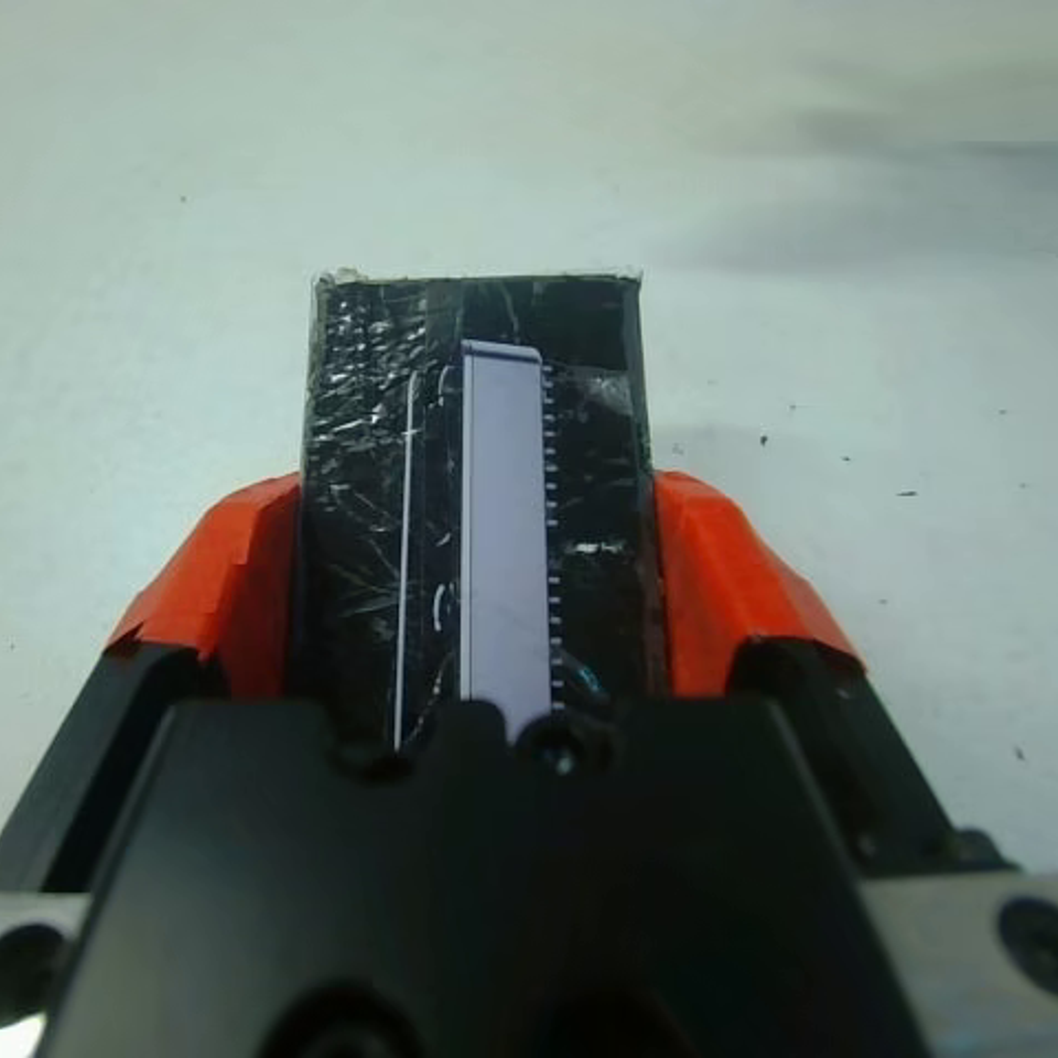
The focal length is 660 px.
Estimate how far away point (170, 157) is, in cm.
24.0
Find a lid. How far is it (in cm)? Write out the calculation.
Pixel: (472, 419)
Endpoints: (303, 512), (653, 508)
Span in the image = sqrt((653 - 303)**2 + (512 - 508)**2) = 350 px
Physical span ~ 5.8 cm
Distance = focal length * physical span / span in the image = 660 * 5.8 / 350 = 10.9 cm
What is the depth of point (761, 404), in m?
0.162
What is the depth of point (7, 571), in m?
0.150
